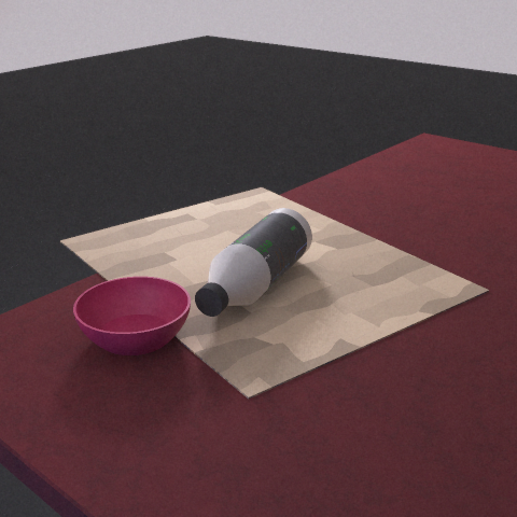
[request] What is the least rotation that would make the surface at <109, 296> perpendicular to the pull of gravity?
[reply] Approx. 65°
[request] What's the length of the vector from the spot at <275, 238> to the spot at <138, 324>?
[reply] Approx. 6.6 in
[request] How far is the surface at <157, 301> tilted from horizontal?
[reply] Approx. 57°
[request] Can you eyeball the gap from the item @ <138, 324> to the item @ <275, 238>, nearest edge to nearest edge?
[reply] Approx. 0.2 in
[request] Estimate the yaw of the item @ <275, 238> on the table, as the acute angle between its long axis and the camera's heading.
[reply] Approx. 26°
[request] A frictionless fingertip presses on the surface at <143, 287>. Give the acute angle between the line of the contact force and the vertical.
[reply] Approx. 71°
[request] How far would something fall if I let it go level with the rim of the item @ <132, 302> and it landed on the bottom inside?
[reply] Approx. 1.3 in
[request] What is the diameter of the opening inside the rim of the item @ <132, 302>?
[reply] Approx. 4.1 in
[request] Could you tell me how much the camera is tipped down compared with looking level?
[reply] Approx. 26°
